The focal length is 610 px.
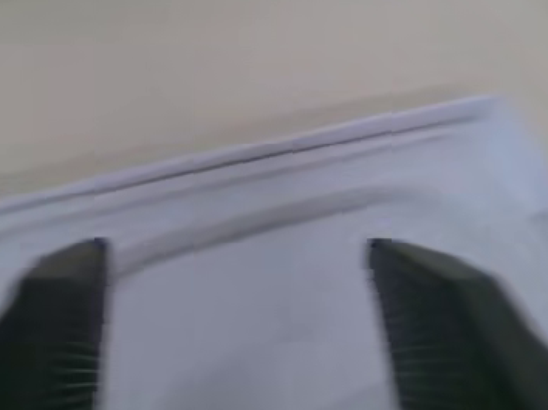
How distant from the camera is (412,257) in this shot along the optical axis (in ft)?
0.287

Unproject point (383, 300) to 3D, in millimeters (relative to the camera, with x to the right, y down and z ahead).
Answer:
(17, 15, 99)

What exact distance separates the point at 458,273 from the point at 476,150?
14.1 cm

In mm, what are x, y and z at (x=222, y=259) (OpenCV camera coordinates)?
(-13, 13, 147)

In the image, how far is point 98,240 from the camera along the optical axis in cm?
9.4

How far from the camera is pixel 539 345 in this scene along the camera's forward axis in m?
0.072

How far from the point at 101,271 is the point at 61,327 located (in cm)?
1.8

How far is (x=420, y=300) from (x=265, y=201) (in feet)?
0.277

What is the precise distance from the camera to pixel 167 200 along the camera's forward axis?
0.154 metres

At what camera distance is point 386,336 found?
9.8cm

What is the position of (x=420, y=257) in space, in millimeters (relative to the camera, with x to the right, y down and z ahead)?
(20, 7, 87)

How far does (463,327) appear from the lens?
0.074m

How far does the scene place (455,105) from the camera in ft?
0.719

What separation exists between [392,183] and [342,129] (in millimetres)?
22

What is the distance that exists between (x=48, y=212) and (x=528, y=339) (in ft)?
0.353

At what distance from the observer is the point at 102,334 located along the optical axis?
0.283ft

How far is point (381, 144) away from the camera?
0.196m
